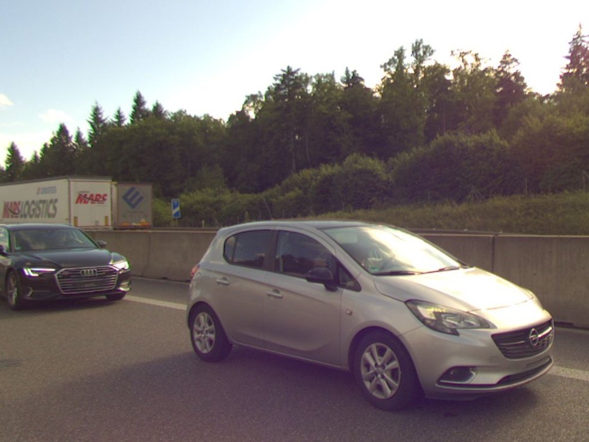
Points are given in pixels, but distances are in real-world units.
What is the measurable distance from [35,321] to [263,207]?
53.1 meters

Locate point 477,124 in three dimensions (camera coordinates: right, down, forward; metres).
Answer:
(23.83, -12.26, 75.88)

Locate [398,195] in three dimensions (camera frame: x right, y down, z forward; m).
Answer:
(8.21, -1.94, 46.70)

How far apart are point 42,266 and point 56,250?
2.30m

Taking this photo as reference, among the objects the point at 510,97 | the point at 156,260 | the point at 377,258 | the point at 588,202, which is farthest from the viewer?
the point at 510,97

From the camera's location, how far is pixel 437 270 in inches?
199

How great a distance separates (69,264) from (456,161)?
1391 inches

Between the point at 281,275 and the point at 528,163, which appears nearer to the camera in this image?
the point at 281,275

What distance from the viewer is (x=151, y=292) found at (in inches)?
539

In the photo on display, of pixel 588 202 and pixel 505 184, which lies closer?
pixel 588 202

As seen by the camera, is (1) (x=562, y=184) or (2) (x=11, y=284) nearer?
(2) (x=11, y=284)

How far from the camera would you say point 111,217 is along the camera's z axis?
37.2 metres

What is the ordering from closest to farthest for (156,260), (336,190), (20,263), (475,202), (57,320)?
(57,320), (20,263), (156,260), (475,202), (336,190)

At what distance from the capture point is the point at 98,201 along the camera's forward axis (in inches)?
1445

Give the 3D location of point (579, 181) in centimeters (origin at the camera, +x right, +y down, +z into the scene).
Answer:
(1829, -243, 3651)

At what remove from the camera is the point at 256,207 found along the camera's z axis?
63.6 meters

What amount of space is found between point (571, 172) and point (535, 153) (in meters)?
2.94

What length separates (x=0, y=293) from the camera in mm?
11581

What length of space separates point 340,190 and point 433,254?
45.5m

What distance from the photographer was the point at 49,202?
40310 millimetres

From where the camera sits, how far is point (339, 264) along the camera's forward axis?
5.05 meters

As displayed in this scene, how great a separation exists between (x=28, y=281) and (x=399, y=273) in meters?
7.74

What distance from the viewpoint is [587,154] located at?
36.7 metres
